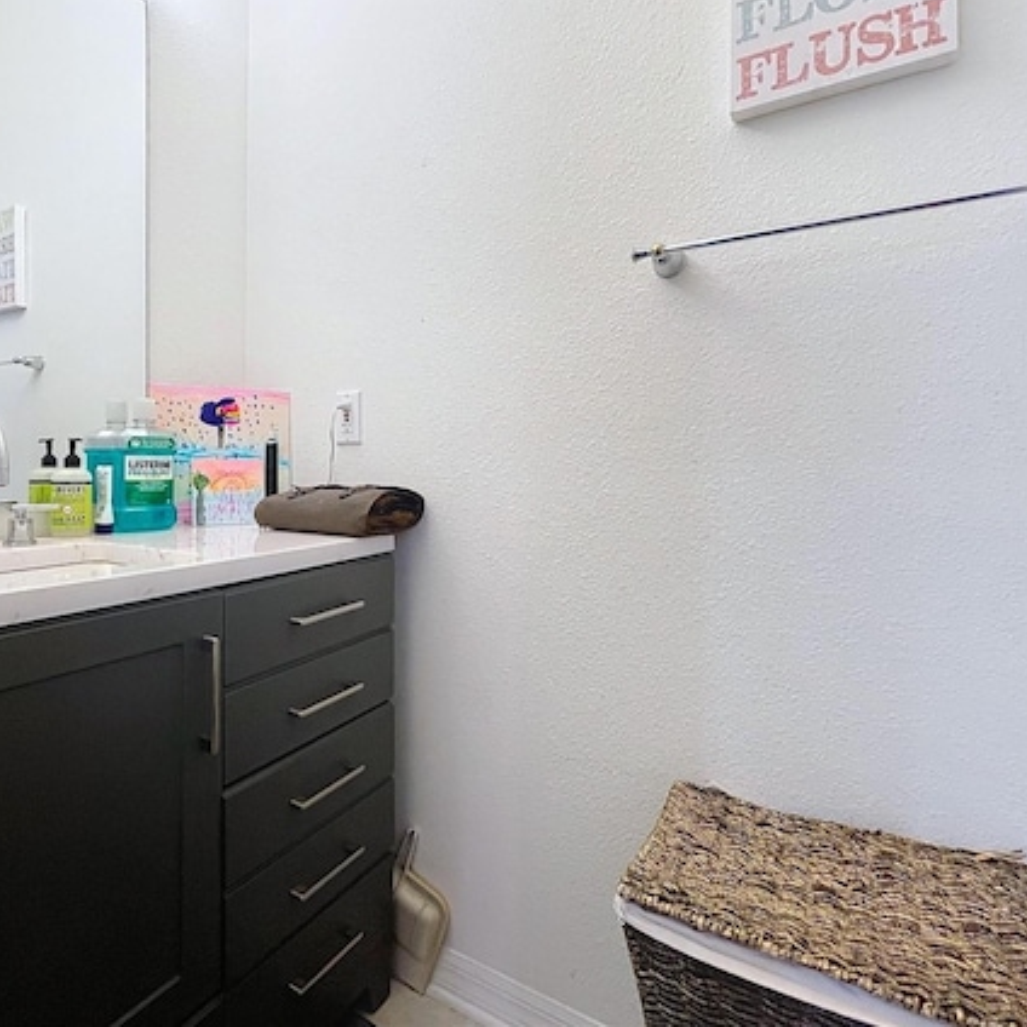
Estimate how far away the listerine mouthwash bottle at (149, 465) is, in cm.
139.2
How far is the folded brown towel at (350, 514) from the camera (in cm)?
129.6
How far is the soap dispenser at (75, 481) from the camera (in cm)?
128.7
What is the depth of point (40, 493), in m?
1.309
